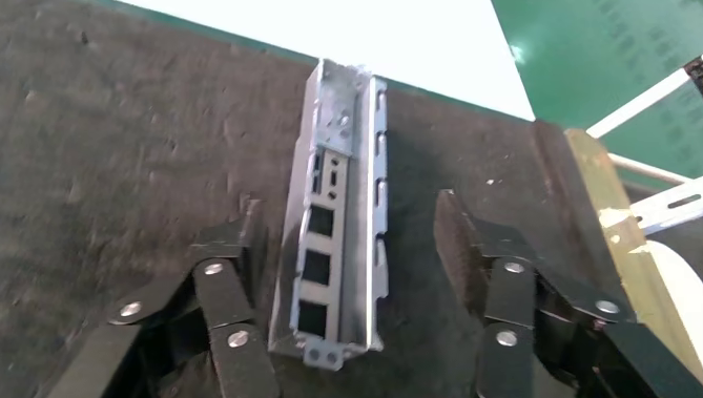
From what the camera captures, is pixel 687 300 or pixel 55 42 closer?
pixel 55 42

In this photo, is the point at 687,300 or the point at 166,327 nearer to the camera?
the point at 166,327

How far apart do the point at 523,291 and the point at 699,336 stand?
33.5 centimetres

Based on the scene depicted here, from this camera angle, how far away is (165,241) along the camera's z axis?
15.2 cm

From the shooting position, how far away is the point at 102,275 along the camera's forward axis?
0.137 metres

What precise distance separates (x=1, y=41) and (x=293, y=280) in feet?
0.437

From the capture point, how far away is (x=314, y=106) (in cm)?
19.6

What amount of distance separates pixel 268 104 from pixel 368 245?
0.263 feet

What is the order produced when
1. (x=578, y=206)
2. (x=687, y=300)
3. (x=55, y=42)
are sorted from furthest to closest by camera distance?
(x=687, y=300) → (x=578, y=206) → (x=55, y=42)

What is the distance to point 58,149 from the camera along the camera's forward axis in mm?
147

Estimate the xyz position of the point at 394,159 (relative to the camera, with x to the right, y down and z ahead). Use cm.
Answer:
(2.1, -2.0, 22.7)

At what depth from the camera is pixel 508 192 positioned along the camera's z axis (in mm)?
259

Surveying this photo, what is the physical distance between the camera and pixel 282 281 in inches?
6.36

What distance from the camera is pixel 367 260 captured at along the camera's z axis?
0.164m

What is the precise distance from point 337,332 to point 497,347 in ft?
0.263

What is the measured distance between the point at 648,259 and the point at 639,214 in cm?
18.2

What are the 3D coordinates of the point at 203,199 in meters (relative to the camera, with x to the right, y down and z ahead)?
(-0.055, 0.000, 0.166)

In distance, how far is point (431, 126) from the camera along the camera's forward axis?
25.1 cm

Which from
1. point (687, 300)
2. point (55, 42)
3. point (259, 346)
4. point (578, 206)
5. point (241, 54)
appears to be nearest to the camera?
point (259, 346)

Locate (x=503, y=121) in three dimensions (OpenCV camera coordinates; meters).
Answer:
(0.094, -0.048, 0.289)

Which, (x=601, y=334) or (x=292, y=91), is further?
(x=292, y=91)

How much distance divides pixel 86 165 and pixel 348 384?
0.391 feet

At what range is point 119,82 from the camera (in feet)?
0.555
